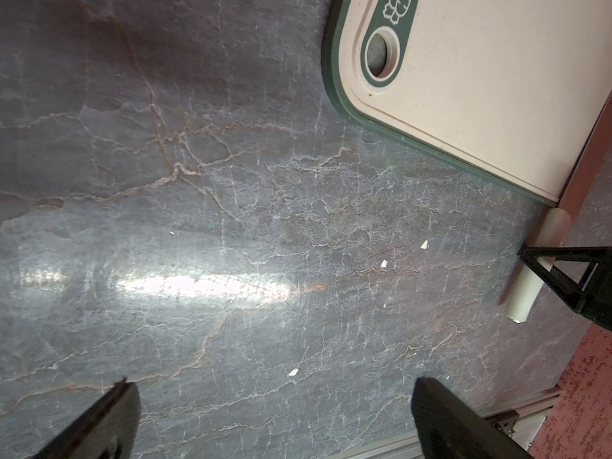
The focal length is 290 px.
The camera depth at the spot at (365, 403) is 31.8 centimeters.
The spot at (175, 238) is at a depth of 15.8 centimeters.
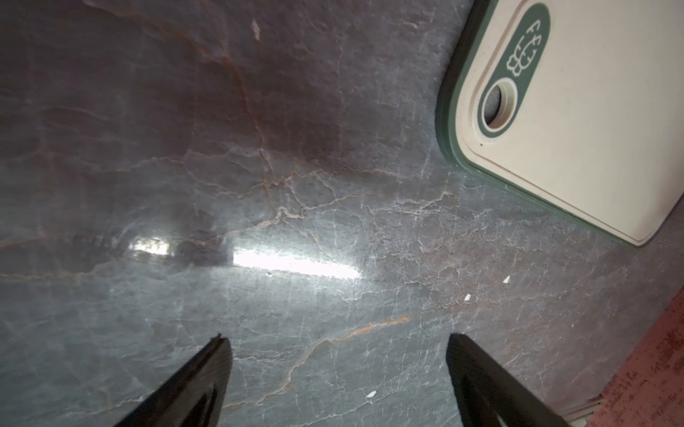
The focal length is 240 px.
The camera depth at the spot at (448, 127) is 13.1 centimeters.
The spot at (236, 221) is at a depth of 11.6 centimeters.
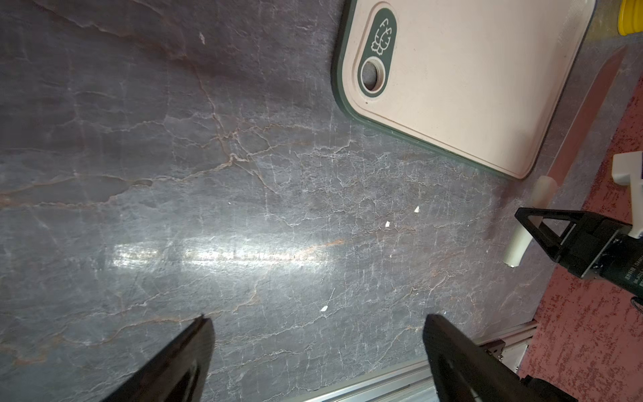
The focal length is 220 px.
The camera depth at the spot at (174, 222) is 16.5 centimeters.
The spot at (140, 210) is at a depth of 15.4 centimeters.
